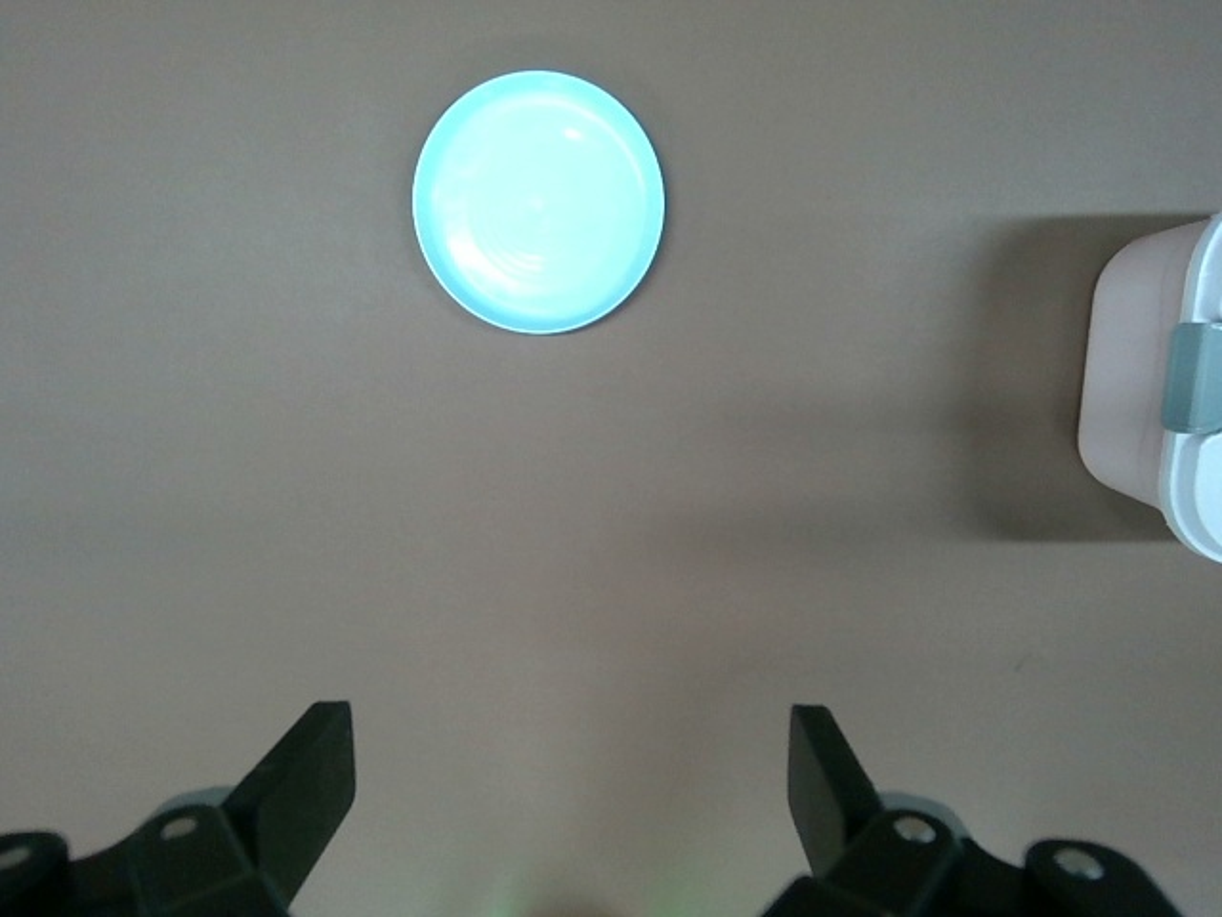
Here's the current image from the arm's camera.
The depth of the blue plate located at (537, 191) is 55.6 centimetres.
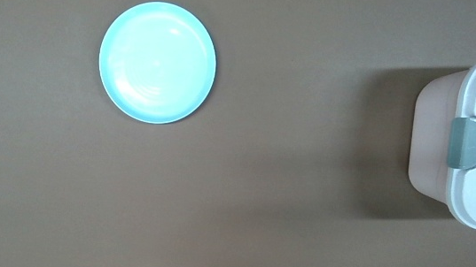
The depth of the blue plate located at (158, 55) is 55.5 centimetres.
